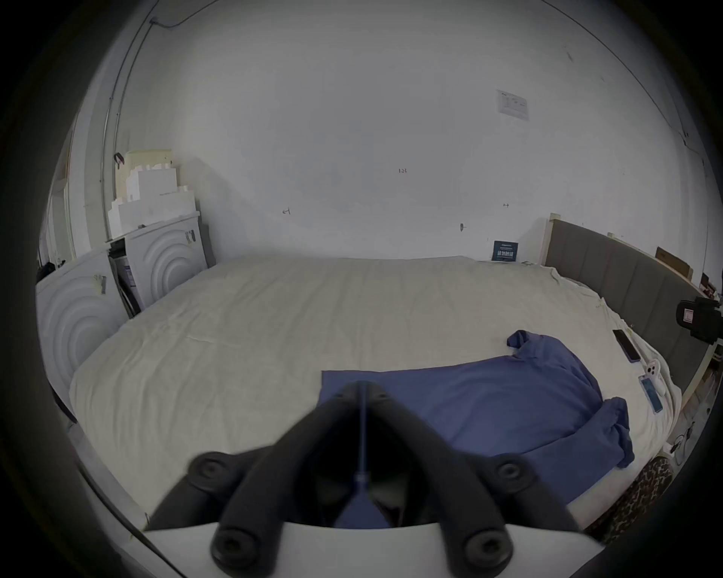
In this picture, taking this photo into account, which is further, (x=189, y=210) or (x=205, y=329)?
(x=189, y=210)

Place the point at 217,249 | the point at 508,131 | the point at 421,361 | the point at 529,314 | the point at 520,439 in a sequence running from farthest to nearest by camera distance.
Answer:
the point at 217,249 → the point at 508,131 → the point at 529,314 → the point at 421,361 → the point at 520,439

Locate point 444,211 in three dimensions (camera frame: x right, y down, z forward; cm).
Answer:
(43.9, -41.7, 103.9)

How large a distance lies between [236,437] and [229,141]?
1.465 m

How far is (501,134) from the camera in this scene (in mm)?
798

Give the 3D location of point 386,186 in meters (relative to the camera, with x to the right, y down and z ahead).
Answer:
(0.126, -0.532, 1.017)

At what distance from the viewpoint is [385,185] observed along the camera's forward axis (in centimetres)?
101.4

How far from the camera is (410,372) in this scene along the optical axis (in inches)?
15.89

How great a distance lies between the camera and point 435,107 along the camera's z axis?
2.603 ft

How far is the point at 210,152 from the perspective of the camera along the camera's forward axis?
96.0cm

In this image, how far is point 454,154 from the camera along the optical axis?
0.900 meters

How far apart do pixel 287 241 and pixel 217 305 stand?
0.650 m

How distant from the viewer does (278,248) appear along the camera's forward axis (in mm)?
1214

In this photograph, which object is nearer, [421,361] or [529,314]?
[421,361]

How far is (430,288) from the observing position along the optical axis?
0.742 m

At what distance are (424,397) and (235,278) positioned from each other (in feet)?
2.976

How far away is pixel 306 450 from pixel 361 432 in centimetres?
3.8

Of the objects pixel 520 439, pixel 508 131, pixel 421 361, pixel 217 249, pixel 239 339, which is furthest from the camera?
pixel 217 249

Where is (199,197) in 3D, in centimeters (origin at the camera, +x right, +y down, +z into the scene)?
(-111.1, -63.2, 109.4)

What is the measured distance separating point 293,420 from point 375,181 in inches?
41.99

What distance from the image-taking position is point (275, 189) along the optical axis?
106.2 cm

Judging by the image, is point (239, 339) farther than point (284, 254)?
No

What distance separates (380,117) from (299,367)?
115.0cm
